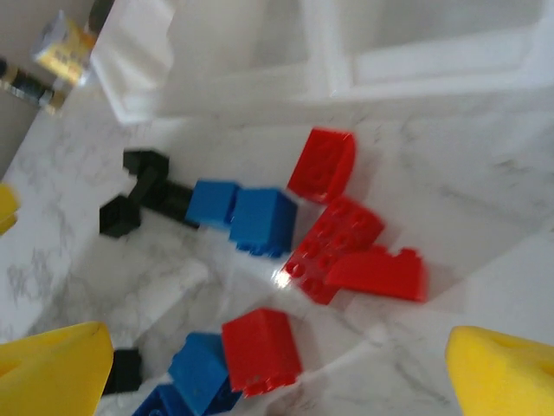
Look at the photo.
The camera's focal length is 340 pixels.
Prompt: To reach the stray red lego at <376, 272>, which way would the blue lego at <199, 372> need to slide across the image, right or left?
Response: right

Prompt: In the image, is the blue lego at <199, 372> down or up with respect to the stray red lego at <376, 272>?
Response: down

